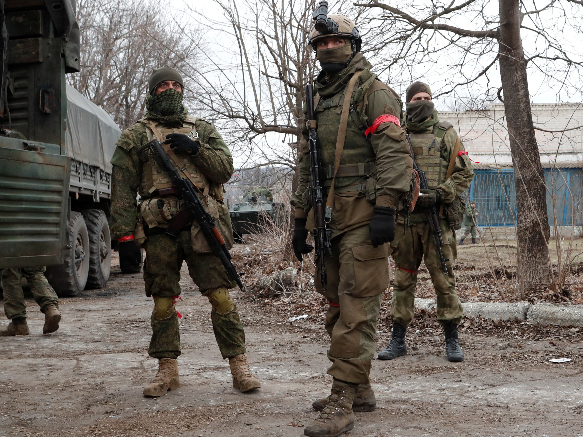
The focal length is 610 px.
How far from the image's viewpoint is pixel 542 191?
6.24 m

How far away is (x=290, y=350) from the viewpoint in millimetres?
5094

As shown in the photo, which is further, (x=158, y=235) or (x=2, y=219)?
(x=158, y=235)

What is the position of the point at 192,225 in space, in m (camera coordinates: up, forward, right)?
(-0.04, 3.82, -0.62)

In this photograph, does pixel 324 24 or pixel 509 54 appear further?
pixel 509 54

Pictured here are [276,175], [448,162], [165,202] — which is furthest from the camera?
[276,175]

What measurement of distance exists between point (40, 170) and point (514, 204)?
16.1 meters

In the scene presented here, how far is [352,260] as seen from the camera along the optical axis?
124 inches

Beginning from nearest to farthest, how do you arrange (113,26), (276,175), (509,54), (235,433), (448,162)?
(235,433)
(448,162)
(509,54)
(276,175)
(113,26)

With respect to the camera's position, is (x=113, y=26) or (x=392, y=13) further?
(x=113, y=26)

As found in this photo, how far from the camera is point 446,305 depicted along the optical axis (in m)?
4.64

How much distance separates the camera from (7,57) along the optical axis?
391cm

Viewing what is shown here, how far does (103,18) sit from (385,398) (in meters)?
24.0

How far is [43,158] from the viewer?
3236 mm

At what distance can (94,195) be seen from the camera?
372 inches

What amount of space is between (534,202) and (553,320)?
142 cm

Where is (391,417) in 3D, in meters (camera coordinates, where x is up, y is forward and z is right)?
(-1.02, 3.15, 0.51)

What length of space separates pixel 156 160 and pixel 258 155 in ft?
22.7

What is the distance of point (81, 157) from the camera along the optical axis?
29.5ft

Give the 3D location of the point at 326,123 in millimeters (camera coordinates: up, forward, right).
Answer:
(528, 3395, 193)

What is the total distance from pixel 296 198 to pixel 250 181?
7.78 m

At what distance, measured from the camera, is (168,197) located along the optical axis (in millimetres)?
3850

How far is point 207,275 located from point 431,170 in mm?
1964
